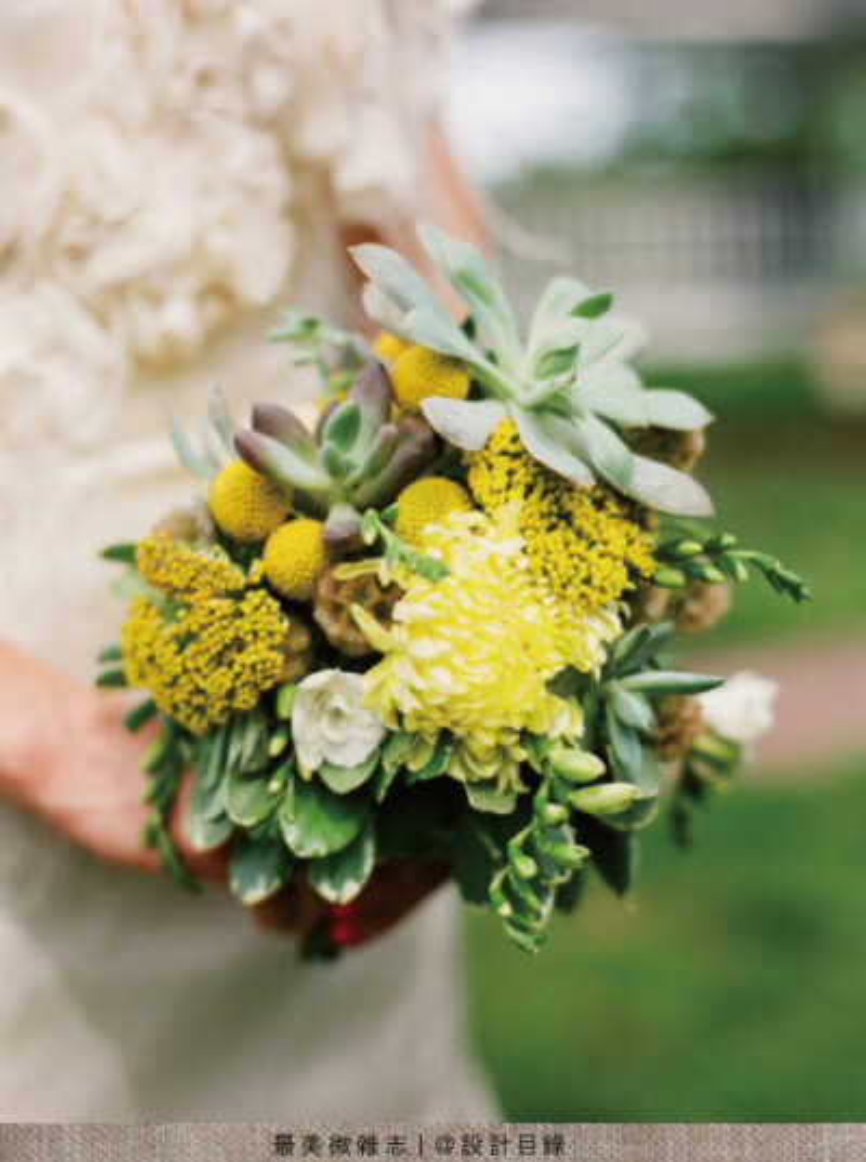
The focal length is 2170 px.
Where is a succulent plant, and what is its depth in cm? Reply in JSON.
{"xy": [535, 373], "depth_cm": 73.0}
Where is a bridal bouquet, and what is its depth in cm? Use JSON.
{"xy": [438, 604], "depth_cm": 68.6}
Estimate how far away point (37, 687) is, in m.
0.829
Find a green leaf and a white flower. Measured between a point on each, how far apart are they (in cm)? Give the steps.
Green leaf: pixel (477, 291), depth ≈ 74.2 cm
White flower: pixel (334, 721), depth ≈ 72.0 cm
Difference across the image ≈ 15.3 cm
Depth difference = 74.2 − 72.0 = 2.2 cm
Total distance = √(difference across the image² + depth difference²) = √(15.3² + 2.2²) = 15.5 cm
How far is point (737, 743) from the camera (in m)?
0.837
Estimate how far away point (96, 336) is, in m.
0.870
